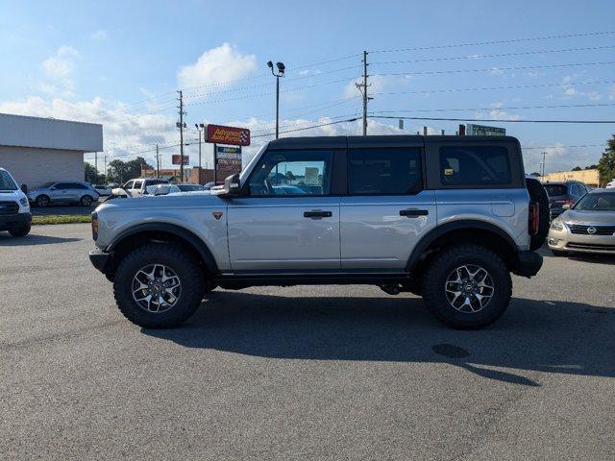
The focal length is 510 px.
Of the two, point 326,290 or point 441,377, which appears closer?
point 441,377

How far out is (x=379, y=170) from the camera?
553cm

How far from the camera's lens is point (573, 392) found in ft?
12.5

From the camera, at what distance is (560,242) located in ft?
34.3

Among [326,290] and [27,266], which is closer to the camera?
[326,290]

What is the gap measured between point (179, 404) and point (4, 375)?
5.37ft

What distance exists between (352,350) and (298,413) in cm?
141

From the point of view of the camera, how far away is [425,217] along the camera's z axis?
5.38 meters

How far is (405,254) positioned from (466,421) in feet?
7.51

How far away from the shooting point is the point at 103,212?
5547mm

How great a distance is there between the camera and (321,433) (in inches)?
126

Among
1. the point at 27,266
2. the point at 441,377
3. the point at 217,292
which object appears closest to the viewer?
the point at 441,377

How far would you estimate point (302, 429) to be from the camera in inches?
127

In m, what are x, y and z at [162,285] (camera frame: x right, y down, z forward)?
(-1.55, 0.59, 5.49)

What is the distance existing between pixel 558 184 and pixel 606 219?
21.3 ft

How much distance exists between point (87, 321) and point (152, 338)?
1.07 meters

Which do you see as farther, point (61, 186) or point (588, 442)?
point (61, 186)

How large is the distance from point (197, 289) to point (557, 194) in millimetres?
13769

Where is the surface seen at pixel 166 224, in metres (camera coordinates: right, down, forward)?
(-1.50, -0.07, 5.45)

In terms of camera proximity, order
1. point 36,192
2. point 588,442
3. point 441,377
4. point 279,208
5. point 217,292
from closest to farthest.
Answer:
point 588,442, point 441,377, point 279,208, point 217,292, point 36,192

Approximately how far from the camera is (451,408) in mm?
3545

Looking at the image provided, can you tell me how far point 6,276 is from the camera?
8.50 m

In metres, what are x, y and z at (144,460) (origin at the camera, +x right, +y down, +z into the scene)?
(-0.92, 1.29, 2.87)
